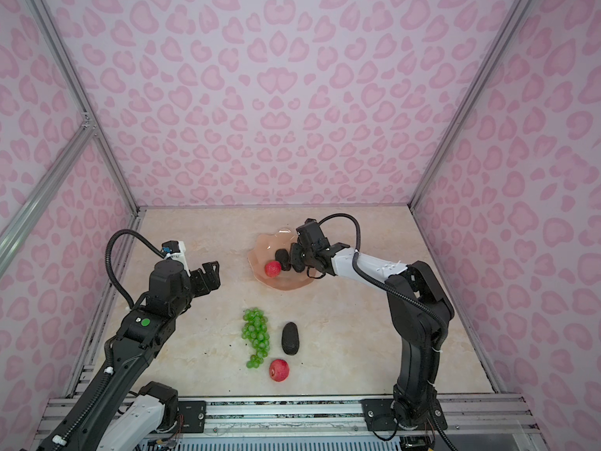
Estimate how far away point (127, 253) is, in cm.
111.6
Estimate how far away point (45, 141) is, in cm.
77.6
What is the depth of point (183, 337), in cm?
89.1
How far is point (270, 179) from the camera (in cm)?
117.0
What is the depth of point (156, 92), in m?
0.906
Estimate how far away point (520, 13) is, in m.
0.726
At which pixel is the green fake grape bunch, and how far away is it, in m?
(255, 330), 0.850 m
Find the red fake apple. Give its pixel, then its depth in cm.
(279, 371), 77.7 cm
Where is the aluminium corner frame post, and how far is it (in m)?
(61, 49), 0.787 m
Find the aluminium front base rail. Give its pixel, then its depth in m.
(286, 417), 0.759 m
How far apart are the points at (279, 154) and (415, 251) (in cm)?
61.8
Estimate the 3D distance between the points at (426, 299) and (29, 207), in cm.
88.6
